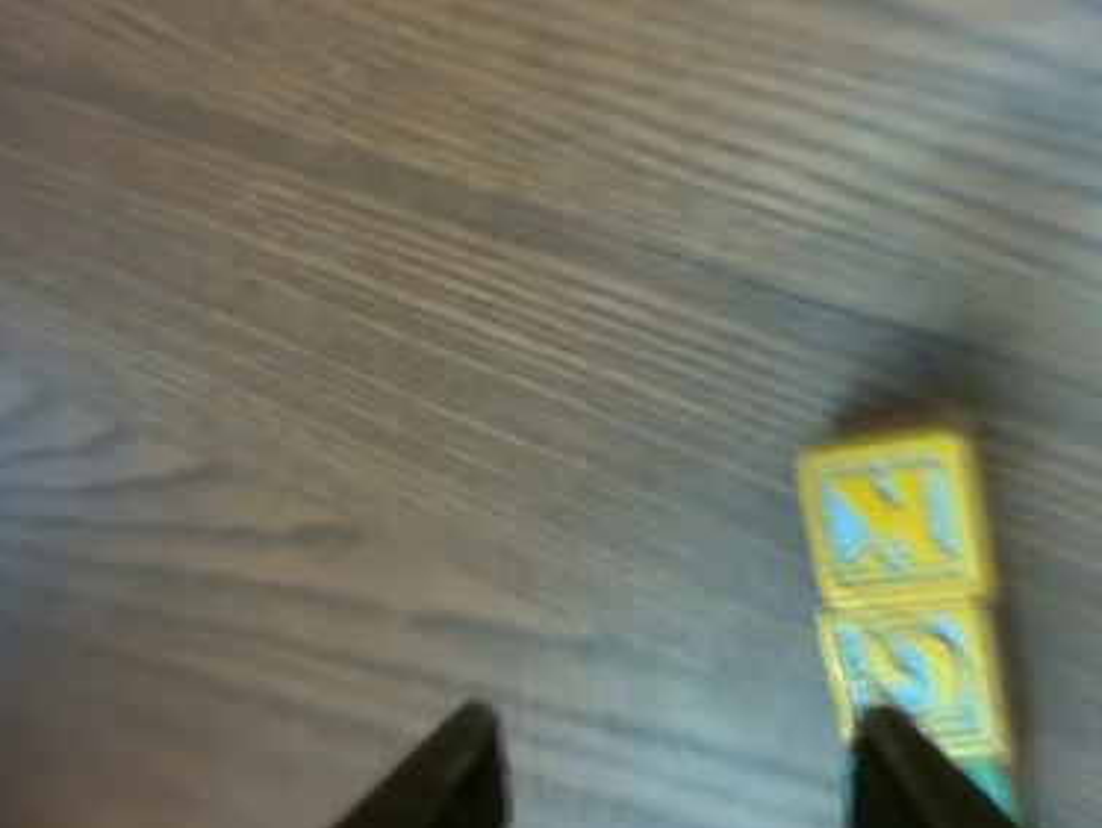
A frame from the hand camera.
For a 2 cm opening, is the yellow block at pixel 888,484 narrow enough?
No
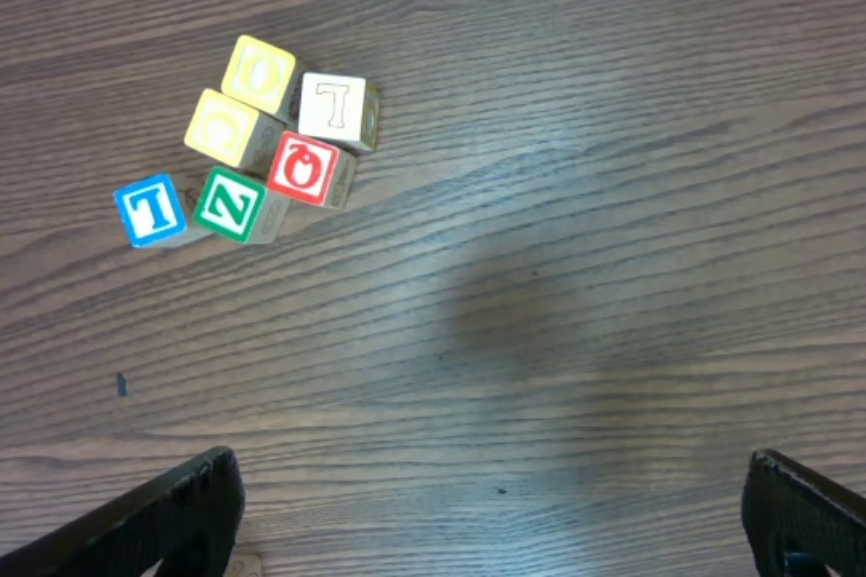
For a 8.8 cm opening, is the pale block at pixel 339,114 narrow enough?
Yes
